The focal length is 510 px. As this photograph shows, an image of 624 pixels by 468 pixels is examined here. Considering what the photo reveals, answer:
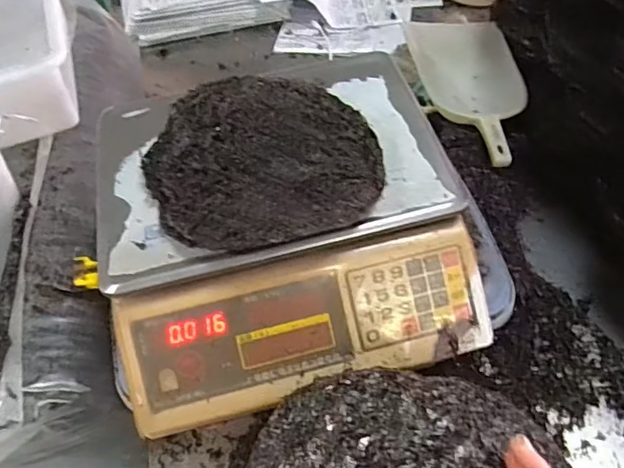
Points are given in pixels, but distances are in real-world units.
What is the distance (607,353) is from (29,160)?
772mm

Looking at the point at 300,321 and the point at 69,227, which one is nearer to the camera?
the point at 300,321

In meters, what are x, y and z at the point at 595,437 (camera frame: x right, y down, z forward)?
(0.326, 0.234, 0.581)

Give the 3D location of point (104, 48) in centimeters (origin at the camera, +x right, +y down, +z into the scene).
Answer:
(-34.2, -30.7, 85.6)

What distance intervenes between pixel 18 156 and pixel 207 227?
39.4cm

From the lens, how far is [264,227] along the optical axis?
1.315 ft

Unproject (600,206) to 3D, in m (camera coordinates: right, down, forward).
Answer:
(0.408, -0.039, 0.713)

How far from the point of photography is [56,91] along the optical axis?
63.2 cm

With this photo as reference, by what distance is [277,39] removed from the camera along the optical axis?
1.078 m

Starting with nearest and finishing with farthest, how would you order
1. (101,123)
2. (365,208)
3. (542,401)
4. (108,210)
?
(365,208), (108,210), (101,123), (542,401)

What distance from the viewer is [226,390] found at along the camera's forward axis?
1.474ft

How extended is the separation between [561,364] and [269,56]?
2.554 ft

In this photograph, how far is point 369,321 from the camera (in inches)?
18.02

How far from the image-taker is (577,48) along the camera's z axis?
712mm

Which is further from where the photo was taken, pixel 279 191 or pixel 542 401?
pixel 542 401

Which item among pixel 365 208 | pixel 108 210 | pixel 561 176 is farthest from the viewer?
pixel 561 176

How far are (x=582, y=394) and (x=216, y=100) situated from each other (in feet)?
1.761

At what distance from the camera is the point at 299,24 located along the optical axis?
1.099 meters

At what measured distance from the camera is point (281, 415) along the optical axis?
0.399 m

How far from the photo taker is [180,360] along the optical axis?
45.0 cm

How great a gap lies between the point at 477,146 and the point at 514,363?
0.348 m

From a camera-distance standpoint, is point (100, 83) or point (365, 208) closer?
point (365, 208)

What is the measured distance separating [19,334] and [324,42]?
78.4cm
